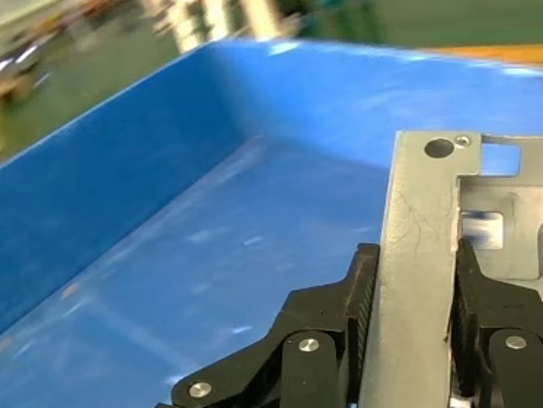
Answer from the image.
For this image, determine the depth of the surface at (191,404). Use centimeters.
Close to 10.7 centimeters.

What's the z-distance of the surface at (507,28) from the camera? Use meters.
Maybe 3.383 meters.

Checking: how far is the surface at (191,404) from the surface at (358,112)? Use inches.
Around 14.1 inches.

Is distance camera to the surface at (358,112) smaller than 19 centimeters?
No

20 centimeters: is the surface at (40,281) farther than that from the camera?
Yes

